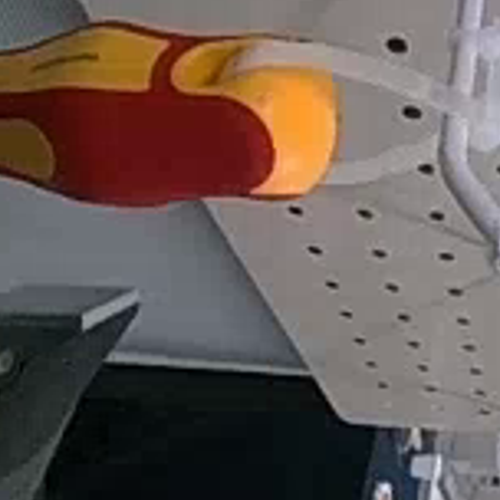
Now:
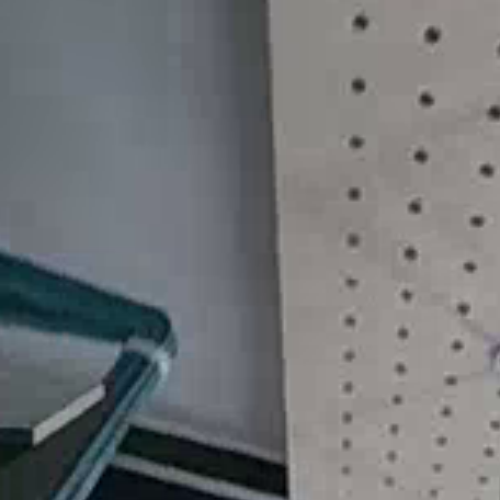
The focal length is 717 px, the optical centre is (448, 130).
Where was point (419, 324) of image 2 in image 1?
[393, 241]
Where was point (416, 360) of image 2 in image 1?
[406, 277]
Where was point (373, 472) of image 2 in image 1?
[411, 383]
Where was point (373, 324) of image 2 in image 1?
[341, 249]
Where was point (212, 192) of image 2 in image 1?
hidden
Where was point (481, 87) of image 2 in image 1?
out of view
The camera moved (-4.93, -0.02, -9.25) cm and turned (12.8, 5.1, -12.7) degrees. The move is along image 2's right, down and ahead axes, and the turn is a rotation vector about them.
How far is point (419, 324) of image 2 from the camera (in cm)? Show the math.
Same point in image 1: (393, 241)
Lens distortion: small
With the camera's turn undone = (393, 241) rotated by (-12.8, -5.1, 12.7) degrees = (280, 391)
Parallax in x = 280 - 419 = -139 px
Pixels from centre = 280 - 448 = -168 px
Depth = (focal length · move right - pixels from centre · move ahead) / parallax = (717 · (-4.93) - (-168) · (-9.25)) / (-139) = (-3534.81 - 1554) / (-139) = -5088.81 / (-139) = 36.6 cm
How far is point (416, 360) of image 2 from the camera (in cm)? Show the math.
Same point in image 1: (406, 277)
Lens distortion: small
With the camera's turn undone = (406, 277) rotated by (-12.8, -5.1, 12.7) degrees = (283, 435)
Parallax in x = 283 - 416 = -133 px
Pixels from centre = 283 - 448 = -165 px
Depth = (focal length · move right - pixels from centre · move ahead) / parallax = (717 · (-4.93) - (-165) · (-9.25)) / (-133) = (-3534.81 - 1526.25) / (-133) = -5061.06 / (-133) = 38.1 cm
